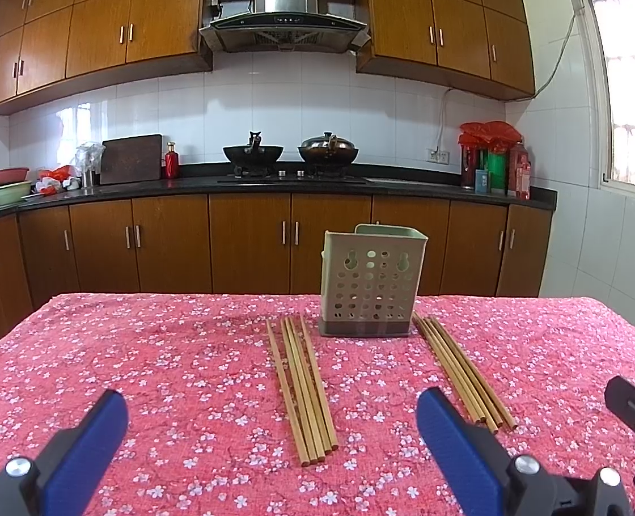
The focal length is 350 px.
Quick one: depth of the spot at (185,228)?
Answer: 1546 mm
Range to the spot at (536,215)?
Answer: 1735 mm
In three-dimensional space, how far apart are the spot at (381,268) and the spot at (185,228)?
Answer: 1313 mm
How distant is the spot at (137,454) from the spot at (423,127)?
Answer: 2317 mm
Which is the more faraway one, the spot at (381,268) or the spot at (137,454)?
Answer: The spot at (381,268)
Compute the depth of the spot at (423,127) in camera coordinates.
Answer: 2117 mm
